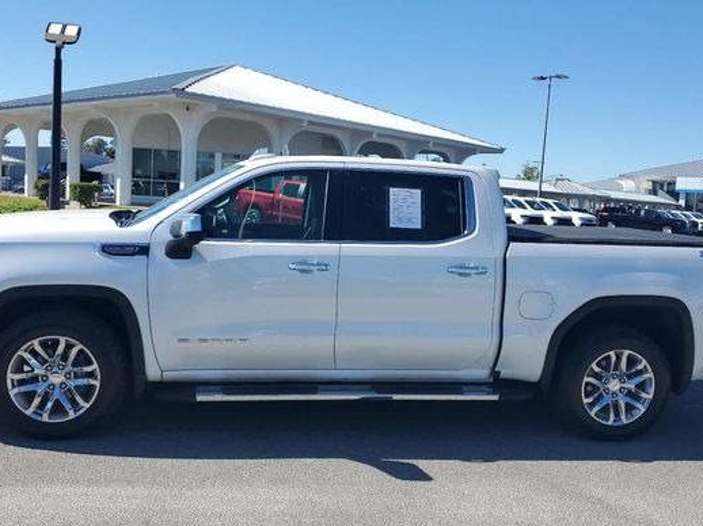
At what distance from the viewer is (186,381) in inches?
188

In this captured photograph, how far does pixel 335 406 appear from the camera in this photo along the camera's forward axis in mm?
5751

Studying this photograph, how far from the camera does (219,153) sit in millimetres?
32773

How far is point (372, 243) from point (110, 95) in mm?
23959

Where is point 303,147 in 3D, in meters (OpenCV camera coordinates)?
(-2.33, -5.61, 34.30)

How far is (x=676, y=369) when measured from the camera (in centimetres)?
530

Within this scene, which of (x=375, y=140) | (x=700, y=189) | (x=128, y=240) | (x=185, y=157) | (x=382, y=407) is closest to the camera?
(x=128, y=240)

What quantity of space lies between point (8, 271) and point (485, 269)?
309 cm

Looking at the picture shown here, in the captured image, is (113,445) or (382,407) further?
(382,407)

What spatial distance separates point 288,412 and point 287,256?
58.2 inches

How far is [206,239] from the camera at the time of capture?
467 cm

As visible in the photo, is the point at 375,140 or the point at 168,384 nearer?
the point at 168,384

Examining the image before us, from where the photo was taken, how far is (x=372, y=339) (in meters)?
4.78

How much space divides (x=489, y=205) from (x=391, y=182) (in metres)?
0.71

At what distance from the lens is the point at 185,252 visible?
4.56 meters

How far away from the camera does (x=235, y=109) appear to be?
2535 centimetres

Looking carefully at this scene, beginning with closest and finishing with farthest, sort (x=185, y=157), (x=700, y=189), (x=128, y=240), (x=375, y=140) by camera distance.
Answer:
(x=128, y=240) < (x=185, y=157) < (x=375, y=140) < (x=700, y=189)

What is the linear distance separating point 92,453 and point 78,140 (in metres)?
29.9

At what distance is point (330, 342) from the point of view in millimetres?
4748

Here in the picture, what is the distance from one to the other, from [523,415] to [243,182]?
294 cm

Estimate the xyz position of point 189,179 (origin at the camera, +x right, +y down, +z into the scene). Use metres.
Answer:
(-5.91, -3.04, 25.84)

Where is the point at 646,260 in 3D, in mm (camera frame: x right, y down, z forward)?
(2097, -15, 5039)

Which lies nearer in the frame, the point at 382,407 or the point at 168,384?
the point at 168,384
